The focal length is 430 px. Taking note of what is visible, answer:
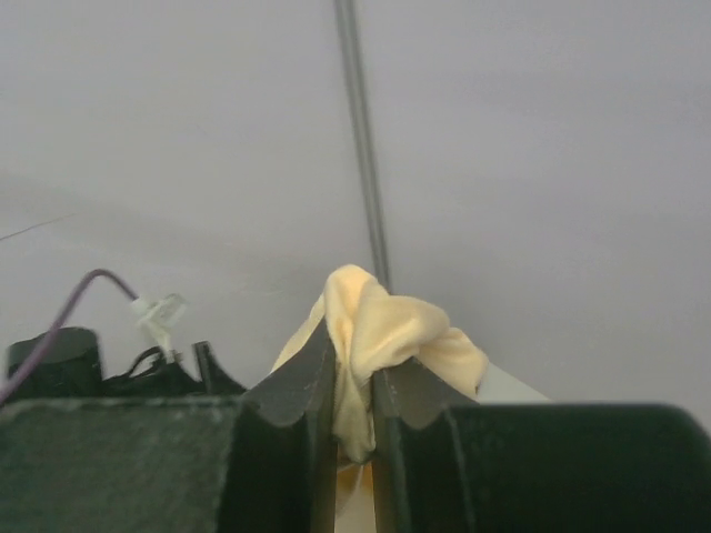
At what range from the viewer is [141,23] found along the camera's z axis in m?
0.59

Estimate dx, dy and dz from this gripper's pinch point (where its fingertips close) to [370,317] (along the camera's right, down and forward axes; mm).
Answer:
(5, -6, -40)

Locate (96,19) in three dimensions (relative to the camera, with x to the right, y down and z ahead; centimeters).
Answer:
(-34.1, -33.2, 56.2)

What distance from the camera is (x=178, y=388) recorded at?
1.425 ft

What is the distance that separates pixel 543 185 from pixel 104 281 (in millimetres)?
679

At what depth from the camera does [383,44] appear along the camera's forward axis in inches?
28.17

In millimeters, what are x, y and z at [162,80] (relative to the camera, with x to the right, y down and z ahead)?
(-287, -284, 635)

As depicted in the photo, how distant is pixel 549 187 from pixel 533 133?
0.08 m

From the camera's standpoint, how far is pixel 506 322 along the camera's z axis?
2.566 ft

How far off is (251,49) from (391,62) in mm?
230

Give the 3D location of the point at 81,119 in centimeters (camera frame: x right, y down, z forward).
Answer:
(-37.9, -21.1, 59.1)

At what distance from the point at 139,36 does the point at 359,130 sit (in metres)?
0.41

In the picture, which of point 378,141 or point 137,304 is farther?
point 378,141

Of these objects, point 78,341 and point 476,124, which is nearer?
point 78,341

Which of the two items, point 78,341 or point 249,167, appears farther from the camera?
point 249,167

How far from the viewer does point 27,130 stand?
0.56m

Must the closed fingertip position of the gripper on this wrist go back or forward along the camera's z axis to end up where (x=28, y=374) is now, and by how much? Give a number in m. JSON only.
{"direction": "forward", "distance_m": 0.197}

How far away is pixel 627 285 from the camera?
573 mm

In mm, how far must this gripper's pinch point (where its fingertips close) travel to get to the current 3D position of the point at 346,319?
33

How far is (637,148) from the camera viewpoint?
1.616 feet

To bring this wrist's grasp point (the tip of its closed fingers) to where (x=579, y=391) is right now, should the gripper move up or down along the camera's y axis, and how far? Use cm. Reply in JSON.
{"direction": "down", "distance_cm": 18.1}

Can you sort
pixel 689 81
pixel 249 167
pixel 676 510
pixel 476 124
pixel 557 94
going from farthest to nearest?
pixel 249 167 → pixel 476 124 → pixel 557 94 → pixel 689 81 → pixel 676 510

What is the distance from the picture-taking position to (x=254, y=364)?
3.077 ft

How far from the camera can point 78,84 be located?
1.887 ft

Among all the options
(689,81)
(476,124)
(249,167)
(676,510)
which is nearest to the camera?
(676,510)

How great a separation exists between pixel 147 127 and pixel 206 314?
0.35 meters

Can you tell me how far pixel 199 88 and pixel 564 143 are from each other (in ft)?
1.77
